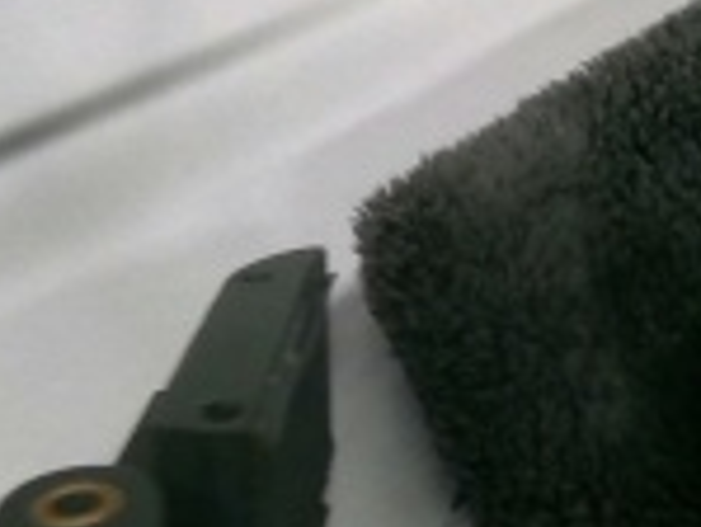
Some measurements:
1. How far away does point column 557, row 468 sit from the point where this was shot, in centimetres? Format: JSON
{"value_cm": 8.8}
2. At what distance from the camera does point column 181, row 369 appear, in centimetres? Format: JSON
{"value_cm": 7.7}
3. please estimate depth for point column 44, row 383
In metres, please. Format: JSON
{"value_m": 0.108}
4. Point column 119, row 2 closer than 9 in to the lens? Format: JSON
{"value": true}
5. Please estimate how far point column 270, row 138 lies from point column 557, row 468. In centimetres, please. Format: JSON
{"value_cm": 5.6}
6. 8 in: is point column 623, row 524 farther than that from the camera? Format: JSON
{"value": false}
